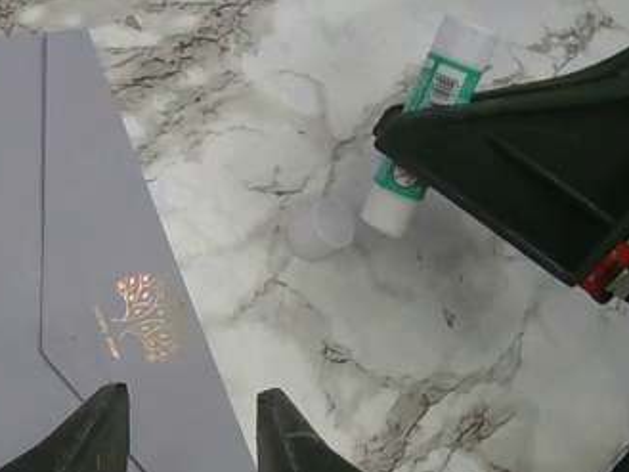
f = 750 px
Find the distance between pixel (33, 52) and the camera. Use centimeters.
26.2cm
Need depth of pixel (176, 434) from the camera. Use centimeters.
24.5cm
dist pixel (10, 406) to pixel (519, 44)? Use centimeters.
34.6cm
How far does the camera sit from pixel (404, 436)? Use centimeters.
30.5cm
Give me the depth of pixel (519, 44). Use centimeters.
44.6cm
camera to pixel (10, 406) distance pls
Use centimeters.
21.6cm
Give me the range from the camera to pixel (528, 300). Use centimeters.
37.9cm
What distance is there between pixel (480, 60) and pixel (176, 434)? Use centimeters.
16.0cm
